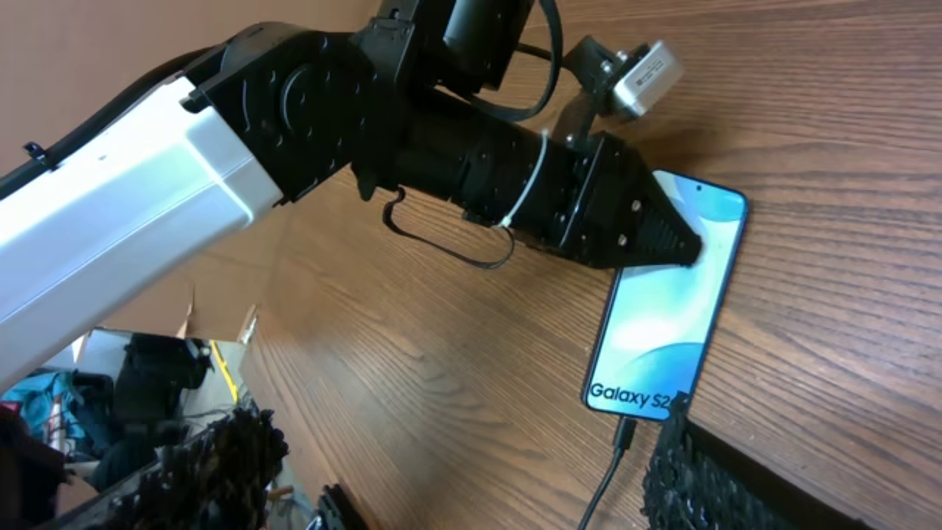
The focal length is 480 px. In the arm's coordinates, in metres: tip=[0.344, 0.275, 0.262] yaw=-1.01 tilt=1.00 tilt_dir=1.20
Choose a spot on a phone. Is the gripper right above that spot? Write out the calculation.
Phone: pixel (666, 296)
Where the gripper would land: (777, 425)
Offset right in the picture: about -0.044 m
Offset up in the picture: about 0.080 m
Picture right, in the arm's axes = (cos(yaw), sin(yaw)) = (cos(-1.01), sin(-1.01)) = (0.532, -0.847)
Picture up, in the arm's axes = (-sin(yaw), cos(yaw)) = (0.847, 0.532)
Move = offset right * picture right + offset up * picture up = -0.044 * (0.532, -0.847) + 0.080 * (0.847, 0.532) = (0.044, 0.080) m
New position = tip + move = (0.344, 0.275) + (0.044, 0.080) = (0.388, 0.355) m
Length of the move = sqrt(0.044^2 + 0.080^2) = 0.091 m
Lined up (within 0.02 m)? 0.091 >= 0.02, so no
